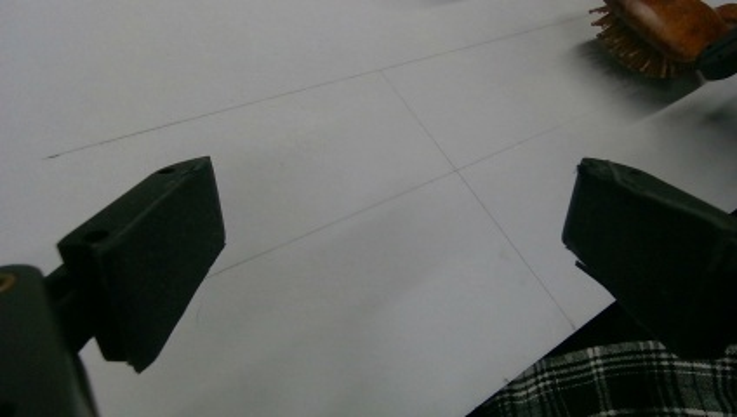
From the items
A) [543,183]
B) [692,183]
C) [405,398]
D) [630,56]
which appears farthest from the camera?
[630,56]

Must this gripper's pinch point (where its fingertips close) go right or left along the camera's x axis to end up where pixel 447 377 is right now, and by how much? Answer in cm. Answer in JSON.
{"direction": "right", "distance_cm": 3.1}

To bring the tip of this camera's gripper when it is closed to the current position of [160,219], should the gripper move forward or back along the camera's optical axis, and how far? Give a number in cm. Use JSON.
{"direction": "back", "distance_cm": 3.7}

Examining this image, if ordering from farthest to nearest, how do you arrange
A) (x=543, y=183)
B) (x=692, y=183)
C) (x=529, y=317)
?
(x=692, y=183)
(x=543, y=183)
(x=529, y=317)

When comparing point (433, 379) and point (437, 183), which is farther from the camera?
point (437, 183)

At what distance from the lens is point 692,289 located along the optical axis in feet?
0.22

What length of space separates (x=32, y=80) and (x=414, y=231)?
0.23 m

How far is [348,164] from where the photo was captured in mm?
218

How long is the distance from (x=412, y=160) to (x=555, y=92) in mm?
143

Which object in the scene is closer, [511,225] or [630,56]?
[511,225]

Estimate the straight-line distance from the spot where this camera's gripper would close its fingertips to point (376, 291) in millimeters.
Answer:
88

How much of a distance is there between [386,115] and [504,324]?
14.2cm

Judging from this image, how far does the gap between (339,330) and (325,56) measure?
18.4cm

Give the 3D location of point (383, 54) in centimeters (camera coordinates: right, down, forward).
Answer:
(1.1, -11.1, 27.2)

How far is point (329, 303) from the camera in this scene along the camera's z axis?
17.7 cm

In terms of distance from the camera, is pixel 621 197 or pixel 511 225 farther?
pixel 511 225

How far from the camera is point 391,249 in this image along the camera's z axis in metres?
0.20

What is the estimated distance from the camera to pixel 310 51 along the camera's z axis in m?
0.26

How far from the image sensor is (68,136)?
0.19 m

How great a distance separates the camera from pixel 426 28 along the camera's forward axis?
29.7cm

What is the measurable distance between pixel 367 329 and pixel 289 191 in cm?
8.2

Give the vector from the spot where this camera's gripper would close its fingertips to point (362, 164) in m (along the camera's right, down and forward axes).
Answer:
(-0.008, -0.021, 0.113)

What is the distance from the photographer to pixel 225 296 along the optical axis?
0.556ft

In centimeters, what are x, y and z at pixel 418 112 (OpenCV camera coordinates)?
(3.3, -6.4, 25.0)

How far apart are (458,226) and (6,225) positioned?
0.22 metres

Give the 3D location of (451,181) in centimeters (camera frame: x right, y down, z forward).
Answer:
(4.9, -1.6, 22.6)

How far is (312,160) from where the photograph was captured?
215 mm
